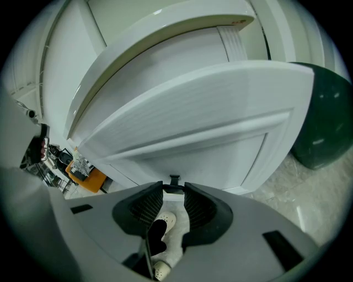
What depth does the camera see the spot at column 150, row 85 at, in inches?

Looks like 6.7 inches.

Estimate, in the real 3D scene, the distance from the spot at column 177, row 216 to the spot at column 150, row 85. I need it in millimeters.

The distance is about 697 millimeters.

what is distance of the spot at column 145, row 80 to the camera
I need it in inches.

It's 6.5 inches away.

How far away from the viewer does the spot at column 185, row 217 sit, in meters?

0.430 meters from the camera.

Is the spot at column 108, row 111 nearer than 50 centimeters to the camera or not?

yes

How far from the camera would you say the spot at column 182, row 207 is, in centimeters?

Maybe 48.6 centimeters.

